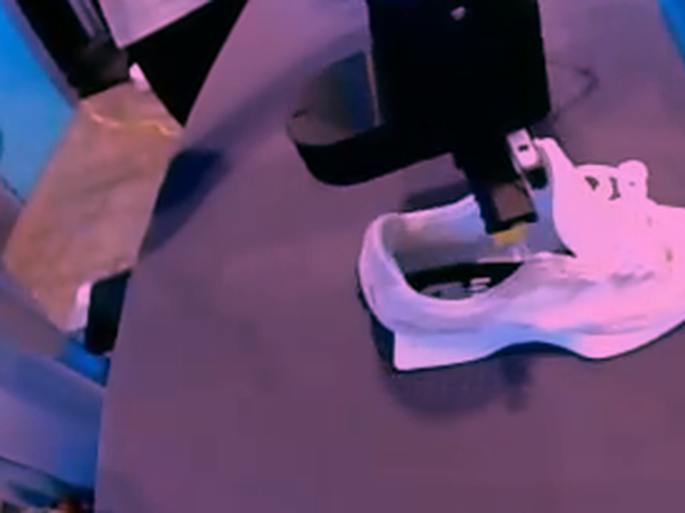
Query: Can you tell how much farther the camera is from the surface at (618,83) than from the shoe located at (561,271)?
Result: 218 mm
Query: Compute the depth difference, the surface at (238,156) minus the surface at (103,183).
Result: -1441 mm
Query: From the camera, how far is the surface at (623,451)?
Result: 319 mm
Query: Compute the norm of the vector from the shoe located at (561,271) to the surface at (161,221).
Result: 462 mm
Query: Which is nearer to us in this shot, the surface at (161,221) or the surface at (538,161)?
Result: the surface at (538,161)
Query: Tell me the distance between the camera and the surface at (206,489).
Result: 409 mm
